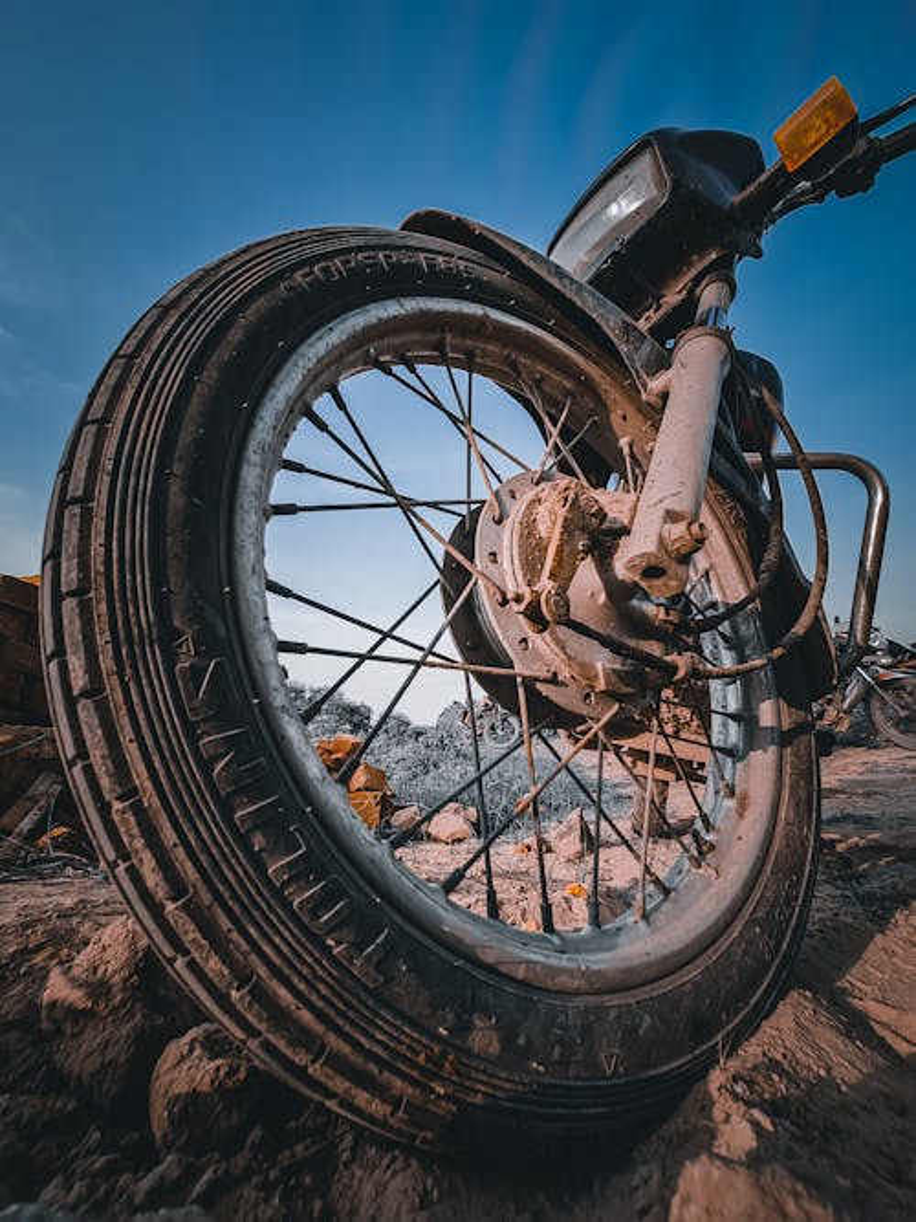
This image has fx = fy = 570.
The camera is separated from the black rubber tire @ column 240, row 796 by 296 mm.
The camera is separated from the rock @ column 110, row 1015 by 345 mm.
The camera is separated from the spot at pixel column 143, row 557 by 307 mm.
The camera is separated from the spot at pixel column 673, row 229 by 667 mm.
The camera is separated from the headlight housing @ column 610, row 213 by 703 mm.
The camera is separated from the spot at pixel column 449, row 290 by 487 mm.
